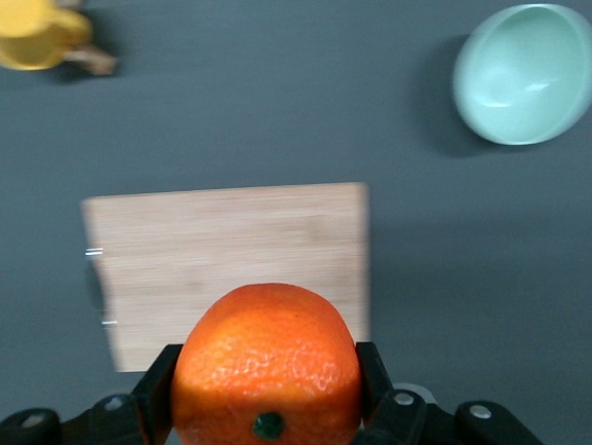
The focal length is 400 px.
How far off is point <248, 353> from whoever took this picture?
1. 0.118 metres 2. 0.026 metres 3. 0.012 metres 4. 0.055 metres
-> 1.
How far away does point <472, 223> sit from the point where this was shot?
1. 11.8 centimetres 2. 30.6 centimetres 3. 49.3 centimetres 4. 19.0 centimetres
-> 3.
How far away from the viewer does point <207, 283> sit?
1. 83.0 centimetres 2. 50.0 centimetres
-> 2.
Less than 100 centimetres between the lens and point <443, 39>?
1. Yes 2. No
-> 1.
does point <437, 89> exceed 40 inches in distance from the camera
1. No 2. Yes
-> 1.
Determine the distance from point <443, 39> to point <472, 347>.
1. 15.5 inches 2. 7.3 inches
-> 1.
